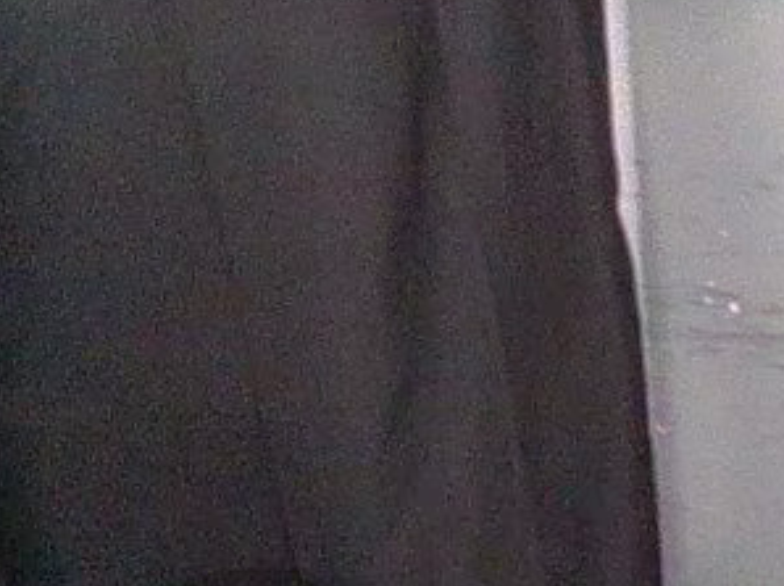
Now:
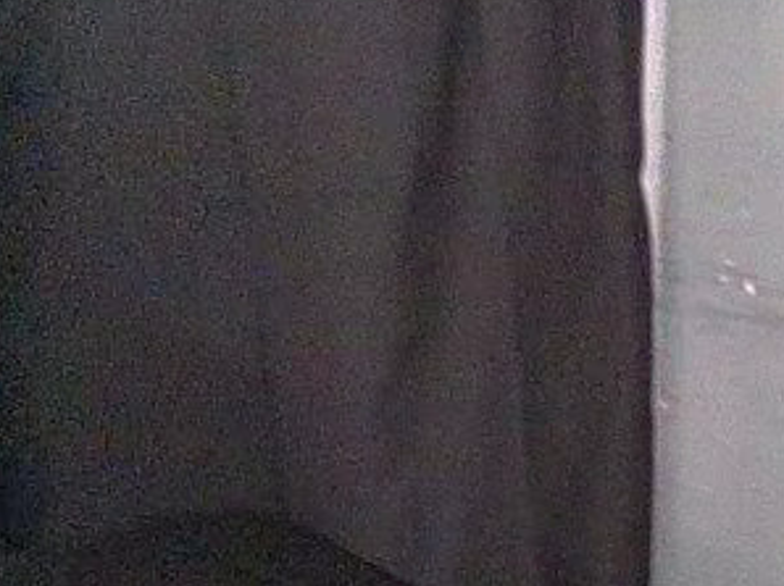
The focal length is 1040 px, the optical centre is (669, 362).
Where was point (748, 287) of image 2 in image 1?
[732, 307]
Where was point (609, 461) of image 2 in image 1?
[610, 490]
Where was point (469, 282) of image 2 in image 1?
[456, 325]
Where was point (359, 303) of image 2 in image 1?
[348, 356]
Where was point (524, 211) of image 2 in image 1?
[505, 250]
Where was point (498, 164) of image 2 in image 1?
[474, 206]
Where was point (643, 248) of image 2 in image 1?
[625, 276]
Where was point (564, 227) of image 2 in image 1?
[545, 263]
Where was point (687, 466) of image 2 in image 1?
[690, 488]
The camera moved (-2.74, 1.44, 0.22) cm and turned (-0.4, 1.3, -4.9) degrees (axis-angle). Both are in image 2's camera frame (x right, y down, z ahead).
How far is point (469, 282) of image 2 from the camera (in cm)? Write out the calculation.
Same point in image 1: (456, 325)
Lens distortion: small
Without the rotation = (456, 325) rotated by (0.4, -1.3, 4.9) degrees = (436, 298)
Shift in x = 436 - 469 = -33 px
Pixels from centre = 436 - 669 = -233 px
Depth = (focal length * move right - pixels from centre * move ahead) / shift = (1040 * (-2.74) - (-233) * 0.22) / (-33) = (-2849.6 - (-51.26)) / (-33) = -2798.34 / (-33) = 84.8 cm
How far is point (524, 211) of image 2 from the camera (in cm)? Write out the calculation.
Same point in image 1: (505, 250)
Lens distortion: small
Without the rotation = (505, 250) rotated by (0.4, -1.3, 4.9) degrees = (491, 228)
Shift in x = 491 - 524 = -33 px
Pixels from centre = 491 - 669 = -178 px
Depth = (focal length * move right - pixels from centre * move ahead) / shift = (1040 * (-2.74) - (-178) * 0.22) / (-33) = (-2849.6 - (-39.16)) / (-33) = -2810.44 / (-33) = 85.2 cm
